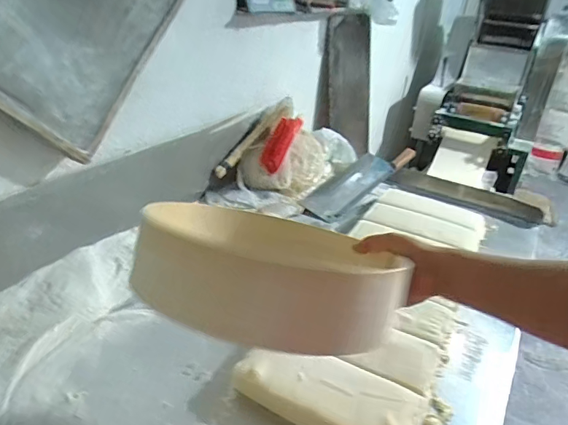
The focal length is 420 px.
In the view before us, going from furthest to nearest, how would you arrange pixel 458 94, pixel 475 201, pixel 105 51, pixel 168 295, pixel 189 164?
1. pixel 458 94
2. pixel 475 201
3. pixel 189 164
4. pixel 105 51
5. pixel 168 295

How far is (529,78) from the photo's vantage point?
1.966m

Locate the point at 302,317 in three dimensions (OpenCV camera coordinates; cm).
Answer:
(1.6, 8.9, 35.9)

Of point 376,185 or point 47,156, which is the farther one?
point 376,185

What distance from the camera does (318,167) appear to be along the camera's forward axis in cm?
118.3

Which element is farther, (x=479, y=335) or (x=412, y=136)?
(x=412, y=136)

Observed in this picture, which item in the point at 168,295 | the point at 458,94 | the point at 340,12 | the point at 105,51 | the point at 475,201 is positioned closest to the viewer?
the point at 168,295

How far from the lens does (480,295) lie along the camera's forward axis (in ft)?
1.512

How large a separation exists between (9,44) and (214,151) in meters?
0.538

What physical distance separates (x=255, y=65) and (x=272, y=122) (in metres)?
0.160

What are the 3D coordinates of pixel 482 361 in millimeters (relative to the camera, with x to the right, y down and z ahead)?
(327, 246, 698)

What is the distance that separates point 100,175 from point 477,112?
171.3 centimetres

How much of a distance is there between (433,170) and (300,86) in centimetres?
101.1

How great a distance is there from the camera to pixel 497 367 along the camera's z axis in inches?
27.14

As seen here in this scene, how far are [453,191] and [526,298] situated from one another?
2.480 feet

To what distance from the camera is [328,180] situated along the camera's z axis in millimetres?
1187

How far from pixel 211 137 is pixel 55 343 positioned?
581mm

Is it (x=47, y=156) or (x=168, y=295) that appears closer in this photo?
(x=168, y=295)

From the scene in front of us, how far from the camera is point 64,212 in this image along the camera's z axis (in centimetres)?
79.5

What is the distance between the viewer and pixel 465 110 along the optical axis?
6.354 feet

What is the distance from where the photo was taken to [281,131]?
1.180 meters

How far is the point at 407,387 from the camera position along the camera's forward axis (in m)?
0.595

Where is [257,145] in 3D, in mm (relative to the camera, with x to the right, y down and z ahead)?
(-72, -177, 1123)
